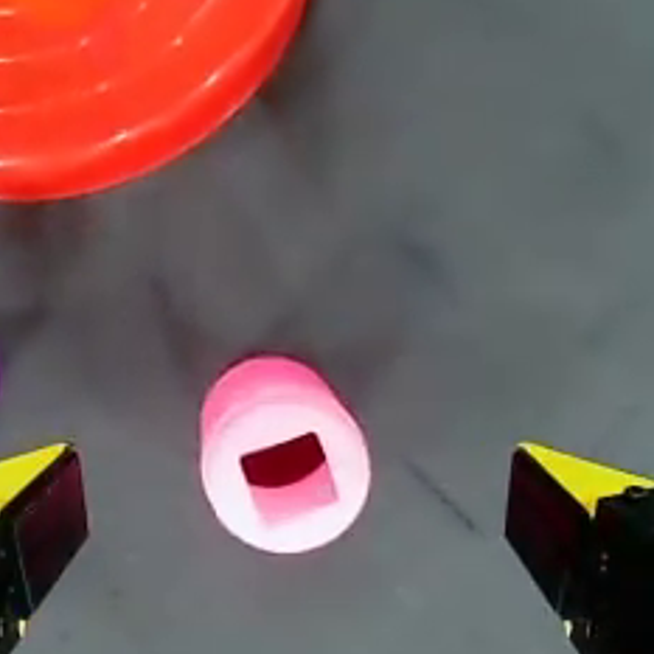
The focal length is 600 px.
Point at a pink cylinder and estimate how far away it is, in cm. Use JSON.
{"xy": [284, 456], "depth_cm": 11.7}
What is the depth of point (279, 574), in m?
0.159
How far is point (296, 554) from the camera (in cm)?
16.0
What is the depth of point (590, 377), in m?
0.178
